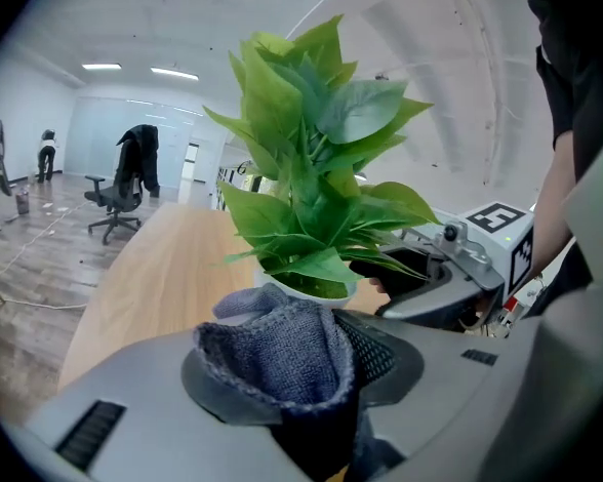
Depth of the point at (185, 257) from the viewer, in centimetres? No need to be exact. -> Approximately 24 centimetres.
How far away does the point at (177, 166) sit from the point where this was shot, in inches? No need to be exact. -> Approximately 140 inches.
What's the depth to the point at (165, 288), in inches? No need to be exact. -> That's 7 inches.
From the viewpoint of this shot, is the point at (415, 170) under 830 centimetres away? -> Yes
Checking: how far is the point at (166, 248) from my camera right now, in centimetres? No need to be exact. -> It's 24 centimetres away.
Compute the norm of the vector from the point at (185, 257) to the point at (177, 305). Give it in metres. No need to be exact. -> Looks like 0.12 metres.
